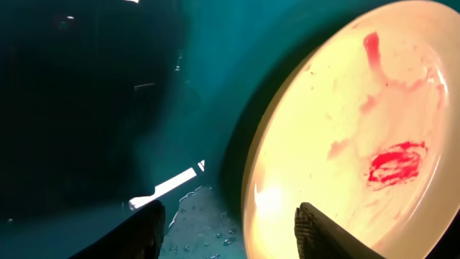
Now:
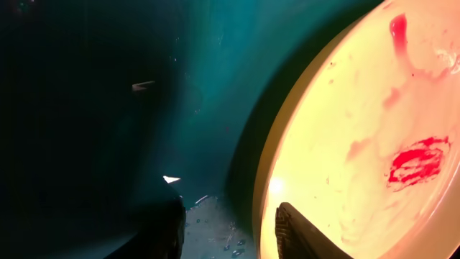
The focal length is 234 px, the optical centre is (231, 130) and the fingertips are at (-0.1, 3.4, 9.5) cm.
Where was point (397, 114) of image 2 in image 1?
[374, 119]
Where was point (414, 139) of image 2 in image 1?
[391, 142]
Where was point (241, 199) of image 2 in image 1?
[231, 190]
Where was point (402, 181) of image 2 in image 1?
[382, 181]
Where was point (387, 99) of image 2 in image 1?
[364, 105]
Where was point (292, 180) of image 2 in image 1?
[277, 174]
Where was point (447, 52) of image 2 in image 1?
[418, 66]
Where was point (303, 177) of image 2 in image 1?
[285, 172]
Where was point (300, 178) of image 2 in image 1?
[283, 173]
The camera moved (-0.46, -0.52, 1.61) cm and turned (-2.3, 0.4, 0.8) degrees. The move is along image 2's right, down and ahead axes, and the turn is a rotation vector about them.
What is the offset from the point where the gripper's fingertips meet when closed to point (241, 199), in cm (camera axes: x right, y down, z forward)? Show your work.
Match in image 1: (231, 190)
Lens distortion: small
With the camera's turn undone = (231, 190) rotated by (2.3, -0.4, -0.8) degrees = (230, 180)
Disparity in y = 180 - 199 = -19 px
Pixels from centre = 180 - 130 = 50 px
Depth = (focal length × move down - pixels from centre × move ahead) / disparity = (234 × (-0.52) - 50 × 1.61) / (-19) = (-121.68 - 80.5) / (-19) = -202.18 / (-19) = 10.6 cm
Right of the camera = (x - centre x) × depth / focal length = (241 - 231) × 10.6 / 234 = 0.5 cm
Down from the camera = (y - centre y) × depth / focal length = (199 - 130) × 10.6 / 234 = 3.1 cm
Offset = (right, down, depth) - fingertips = (0.5, 3.1, 10.6) - (-0.1, 3.4, 9.5) = (0.6, -0.3, 1.1) cm
Is that point where the fingertips would close? maybe
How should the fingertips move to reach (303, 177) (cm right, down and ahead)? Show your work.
Match in image 1: (285, 172)
Lens distortion: small
With the camera's turn undone = (285, 172) rotated by (2.3, -0.4, -0.8) degrees = (283, 162)
Disparity in x = 283 - 303 = -20 px
Pixels from centre = 283 - 231 = 52 px
Depth = (focal length × move right - pixels from centre × move ahead) / disparity = (234 × (-0.46) - 52 × 1.61) / (-20) = (-107.64 - 83.72) / (-20) = -191.36 / (-20) = 9.6 cm
Right of the camera = (x - centre x) × depth / focal length = (303 - 231) × 9.6 / 234 = 3.0 cm
Down from the camera = (y - centre y) × depth / focal length = (177 - 130) × 9.6 / 234 = 1.9 cm
Offset = (right, down, depth) - fingertips = (3.0, 1.9, 9.6) - (-0.1, 3.4, 9.5) = (3.1, -1.5, 0.1) cm
Is that point where the fingertips would close? maybe
